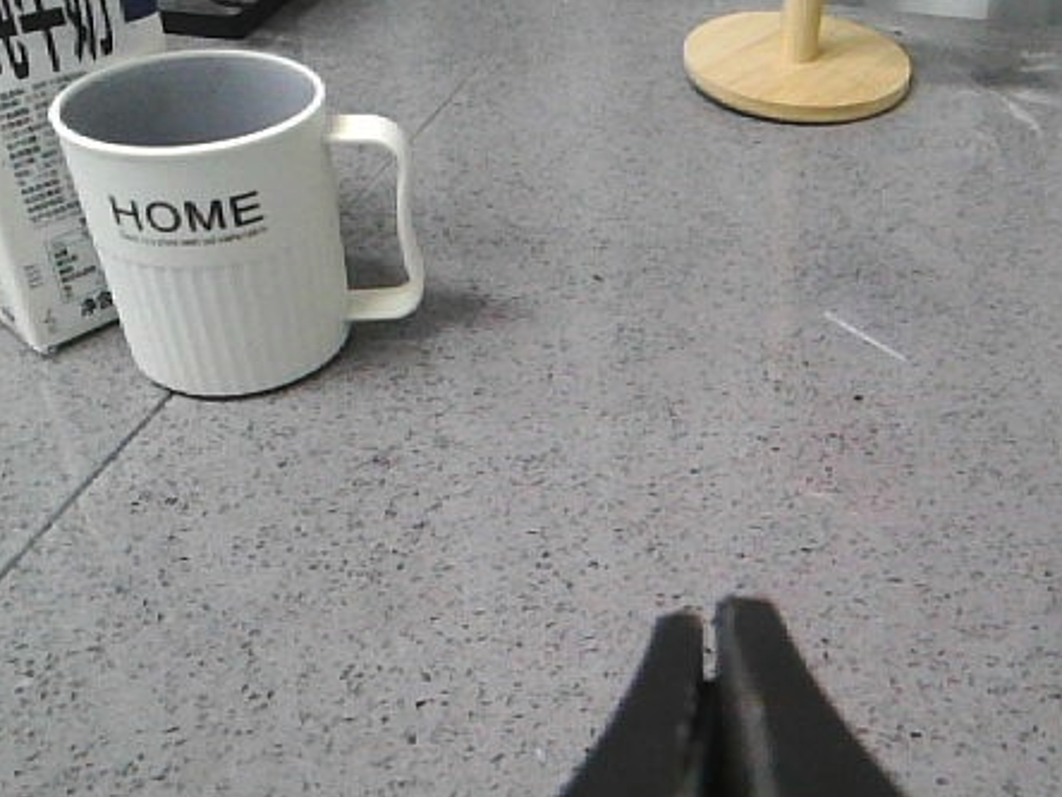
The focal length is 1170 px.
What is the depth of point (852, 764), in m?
0.083
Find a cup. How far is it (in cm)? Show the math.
Position in the image: (209, 221)
Edge pixels: (199, 48), (311, 372)
Apparent span = √((311 − 199)² + (372 − 48)²) = 343 px
Actual span ≈ 11.6 cm
Distance = focal length × actual span / apparent span = 1170 × 11.6 / 343 = 39.6 cm
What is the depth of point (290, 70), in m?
0.404
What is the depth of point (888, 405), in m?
0.424
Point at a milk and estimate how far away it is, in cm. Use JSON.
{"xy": [32, 92], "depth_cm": 39.3}
